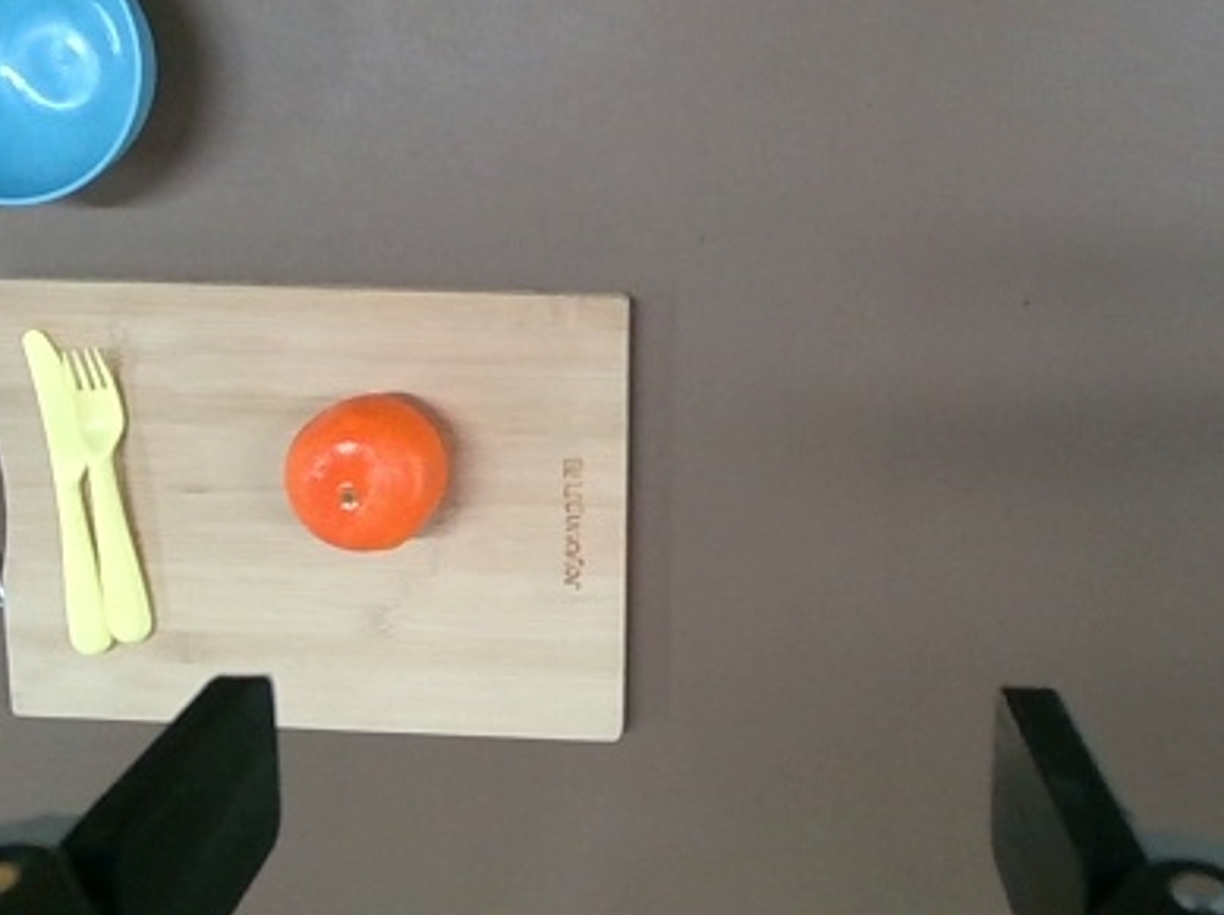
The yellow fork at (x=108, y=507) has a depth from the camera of 24.7 inches.
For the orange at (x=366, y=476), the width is 3.1 inches.
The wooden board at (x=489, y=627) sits 25.2 inches from the camera.
